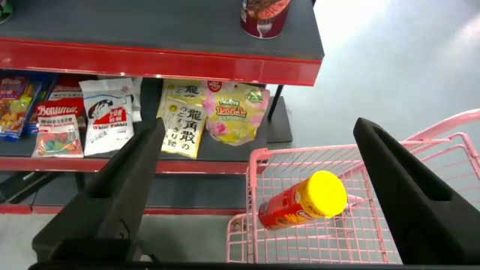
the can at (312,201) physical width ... 5.9 cm.
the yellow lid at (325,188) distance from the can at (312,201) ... 3.2 cm.
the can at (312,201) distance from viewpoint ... 36.4 cm.
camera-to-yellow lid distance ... 37.6 cm.
